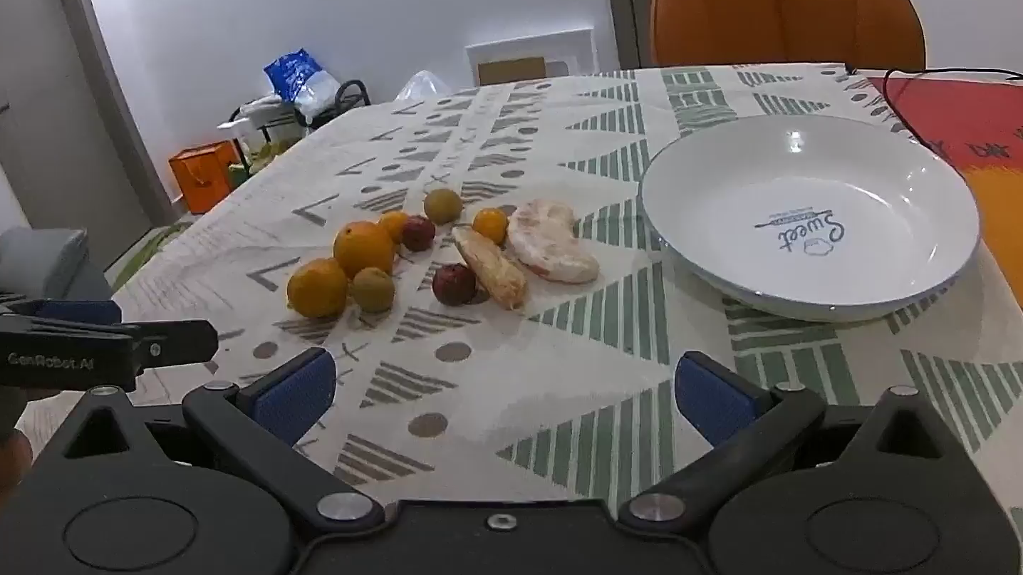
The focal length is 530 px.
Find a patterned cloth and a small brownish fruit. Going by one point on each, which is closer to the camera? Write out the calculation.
Patterned cloth: at (548, 400), depth ≈ 23.0 cm
Small brownish fruit: at (453, 284), depth ≈ 30.1 cm
Depths: 23.0 < 30.1
Closer to the camera: patterned cloth
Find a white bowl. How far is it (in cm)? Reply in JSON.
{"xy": [806, 216], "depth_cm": 29.3}
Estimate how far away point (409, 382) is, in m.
0.258
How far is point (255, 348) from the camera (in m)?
0.305
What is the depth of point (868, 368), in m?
0.195
